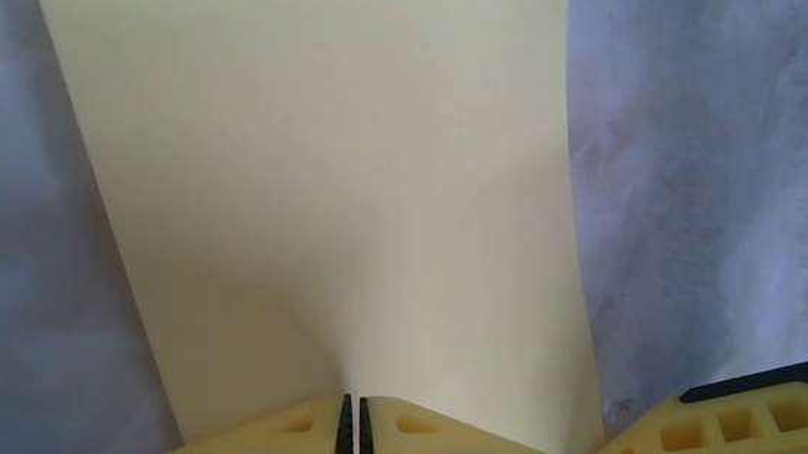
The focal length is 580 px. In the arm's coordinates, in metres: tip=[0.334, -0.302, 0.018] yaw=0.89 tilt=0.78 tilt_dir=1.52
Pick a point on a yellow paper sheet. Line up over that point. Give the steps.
Yellow paper sheet: pixel (312, 46)
Going straight down, the gripper lands at: (342, 416)
Offset right in the picture ≈ -0.009 m
Offset up in the picture ≈ 0.060 m
Picture right, in the arm's axes = (cos(yaw), sin(yaw)) = (cos(0.89), sin(0.89)) = (0.629, 0.777)
Picture up, in the arm's axes = (-sin(yaw), cos(yaw)) = (-0.777, 0.629)
Move = offset right × picture right + offset up × picture up = -0.009 × (0.629, 0.777) + 0.060 × (-0.777, 0.629) = (-0.052, 0.031) m
New position = tip + move = (0.334, -0.302) + (-0.052, 0.031) = (0.282, -0.271) m
Length of the move = √((-0.052)² + 0.031²) = 0.061 m
Lined up to begin with (within 0.02 m)? 0.061 ≥ 0.02, so no
